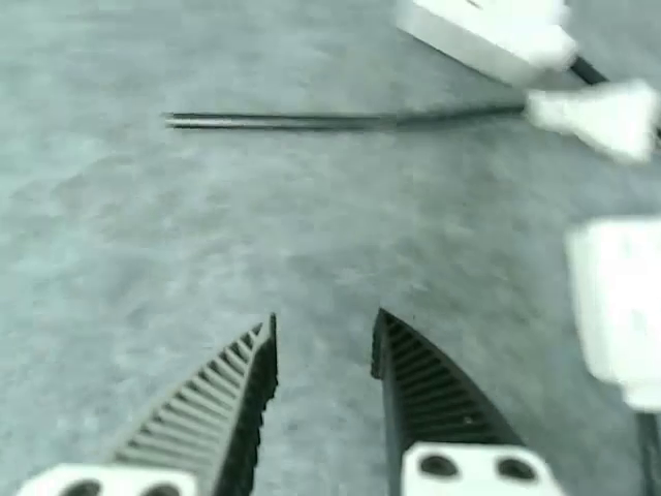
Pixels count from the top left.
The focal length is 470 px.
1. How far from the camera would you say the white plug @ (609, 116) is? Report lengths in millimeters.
approx. 129 mm
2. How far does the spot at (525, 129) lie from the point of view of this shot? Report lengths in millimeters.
approx. 134 mm
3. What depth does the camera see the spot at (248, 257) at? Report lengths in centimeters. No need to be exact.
approx. 13 cm
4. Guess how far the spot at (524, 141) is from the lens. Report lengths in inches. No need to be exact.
approx. 5 in
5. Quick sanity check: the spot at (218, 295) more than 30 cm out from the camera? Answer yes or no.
no
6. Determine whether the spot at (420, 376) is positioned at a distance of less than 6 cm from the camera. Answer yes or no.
no
